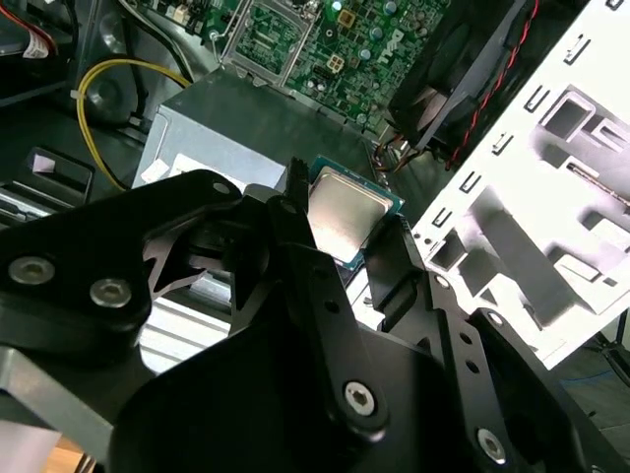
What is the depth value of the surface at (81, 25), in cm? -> 29.9 centimeters.
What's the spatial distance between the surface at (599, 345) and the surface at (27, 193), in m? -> 1.473 meters.
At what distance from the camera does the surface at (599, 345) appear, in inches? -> 46.8 inches.
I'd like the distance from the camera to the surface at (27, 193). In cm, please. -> 20.7 centimeters.
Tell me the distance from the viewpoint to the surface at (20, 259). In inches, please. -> 2.5 inches.
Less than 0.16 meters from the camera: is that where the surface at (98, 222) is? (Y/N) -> Y.
